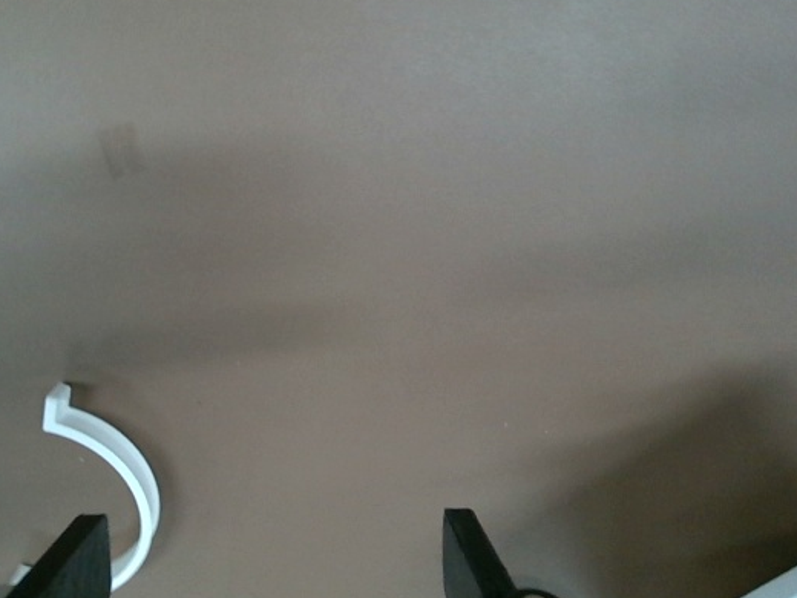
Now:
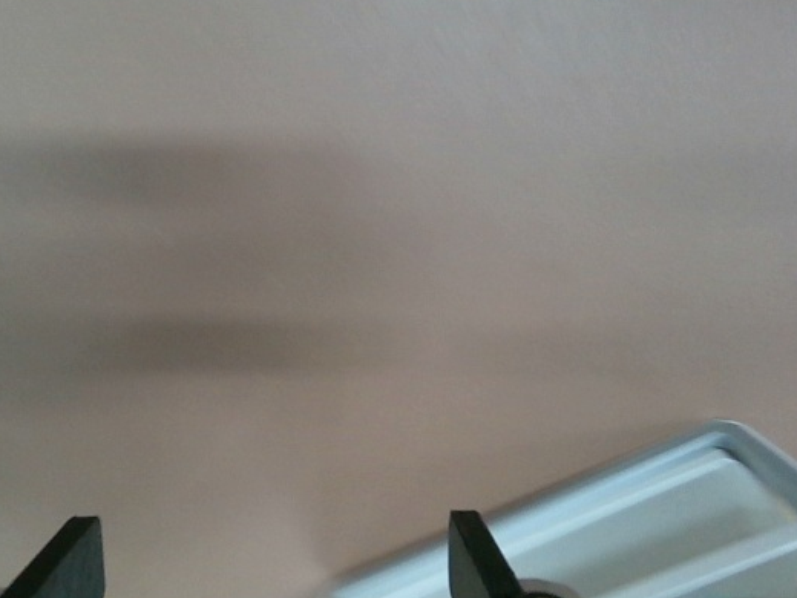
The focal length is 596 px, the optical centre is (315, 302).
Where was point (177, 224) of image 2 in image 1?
[521, 419]
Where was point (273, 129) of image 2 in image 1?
[594, 347]
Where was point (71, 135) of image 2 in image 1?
[447, 372]
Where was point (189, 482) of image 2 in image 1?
out of view
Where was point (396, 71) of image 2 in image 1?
[684, 297]
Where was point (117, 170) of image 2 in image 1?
[479, 390]
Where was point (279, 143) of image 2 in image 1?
[598, 355]
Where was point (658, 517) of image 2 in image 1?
out of view
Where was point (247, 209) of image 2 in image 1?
[573, 402]
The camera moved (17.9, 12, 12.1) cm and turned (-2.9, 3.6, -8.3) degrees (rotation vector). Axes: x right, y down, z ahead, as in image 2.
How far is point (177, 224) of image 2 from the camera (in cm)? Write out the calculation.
In image 1: (521, 419)
Lens distortion: small
With the camera's turn undone = (521, 419) rotated by (2.9, -3.6, 8.3) degrees = (462, 411)
Shift in x = 462 - 177 = 285 px
Pixels from centre = 462 - 315 = 147 px
Depth = (focal length × move right - pixels from centre × move ahead) / shift = (596 × 17.9 - 147 × 12.1) / 285 = (10668.4 - 1778.7) / 285 = 8889.7 / 285 = 31.2 cm
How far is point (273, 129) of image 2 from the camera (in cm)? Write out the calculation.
In image 1: (594, 347)
Lens distortion: small
With the camera's turn undone = (594, 347) rotated by (2.9, -3.6, 8.3) degrees = (542, 352)
Shift in x = 542 - 273 = 269 px
Pixels from centre = 542 - 315 = 227 px
Depth = (focal length × move right - pixels from centre × move ahead) / shift = (596 × 17.9 - 227 × 12.1) / 269 = (10668.4 - 2746.7) / 269 = 7921.7 / 269 = 29.4 cm
